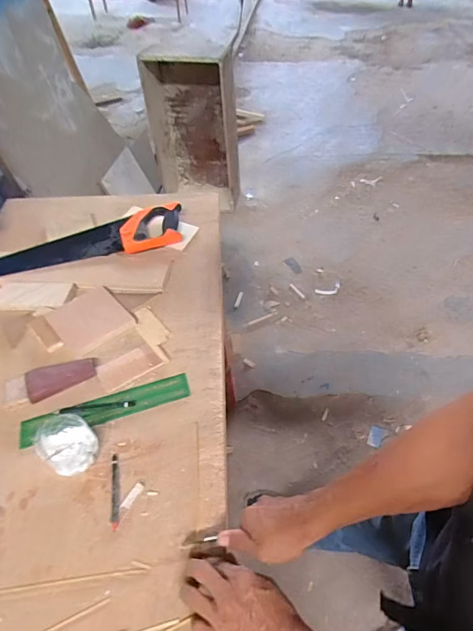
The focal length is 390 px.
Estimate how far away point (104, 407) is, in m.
0.620
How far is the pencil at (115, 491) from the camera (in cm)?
53.9
